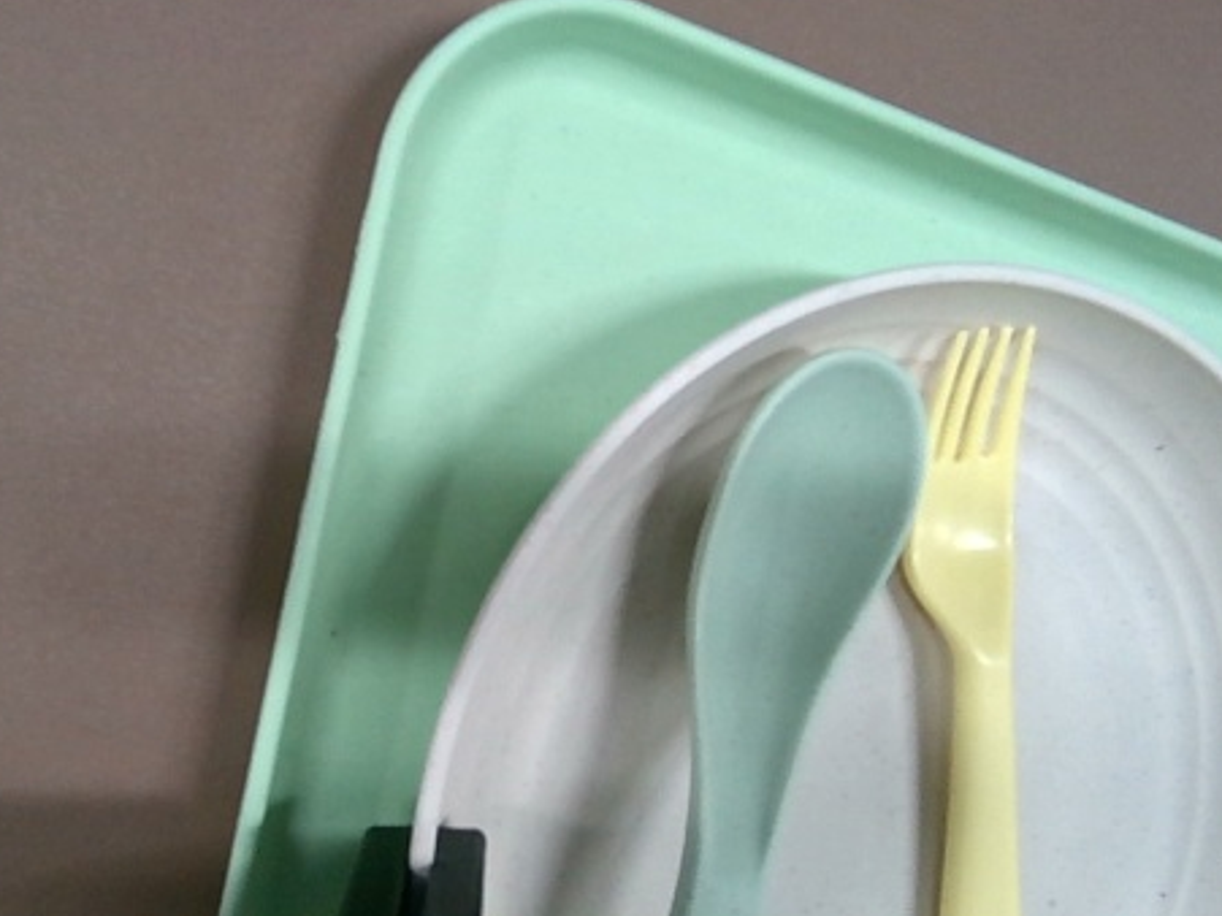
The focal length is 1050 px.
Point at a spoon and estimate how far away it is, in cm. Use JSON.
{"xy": [808, 521], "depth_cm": 16.0}
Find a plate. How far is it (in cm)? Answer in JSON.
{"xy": [1180, 611], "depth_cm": 18.5}
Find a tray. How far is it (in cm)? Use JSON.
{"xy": [608, 182], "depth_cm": 17.5}
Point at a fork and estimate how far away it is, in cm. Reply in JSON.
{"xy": [957, 562], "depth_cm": 17.5}
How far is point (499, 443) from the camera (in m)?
0.173
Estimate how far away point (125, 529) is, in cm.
15.8
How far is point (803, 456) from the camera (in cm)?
15.8
